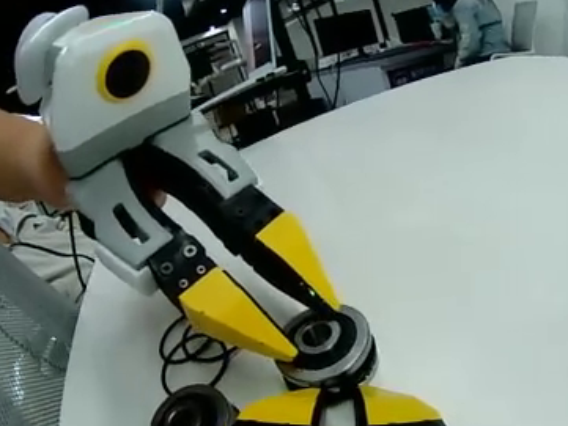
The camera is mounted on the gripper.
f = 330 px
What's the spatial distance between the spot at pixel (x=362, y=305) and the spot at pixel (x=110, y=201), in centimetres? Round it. Somewhere around 13 cm.
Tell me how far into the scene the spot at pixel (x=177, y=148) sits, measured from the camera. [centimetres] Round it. The depth is 16 cm.
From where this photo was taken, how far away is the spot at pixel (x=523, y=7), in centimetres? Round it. 136 cm or so.
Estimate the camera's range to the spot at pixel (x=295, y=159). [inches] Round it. Looks like 17 in.
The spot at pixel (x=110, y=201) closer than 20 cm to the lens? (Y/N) Y
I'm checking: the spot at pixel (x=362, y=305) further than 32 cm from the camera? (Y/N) N
